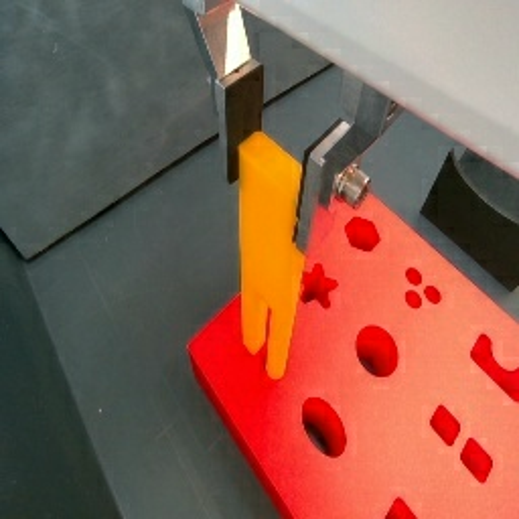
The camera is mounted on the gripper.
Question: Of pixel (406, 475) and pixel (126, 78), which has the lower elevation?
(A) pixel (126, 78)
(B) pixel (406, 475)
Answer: (B) pixel (406, 475)

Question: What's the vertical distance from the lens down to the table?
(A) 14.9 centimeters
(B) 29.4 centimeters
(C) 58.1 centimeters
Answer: (B) 29.4 centimeters

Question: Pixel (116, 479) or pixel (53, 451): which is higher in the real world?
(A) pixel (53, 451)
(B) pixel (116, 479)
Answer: (A) pixel (53, 451)

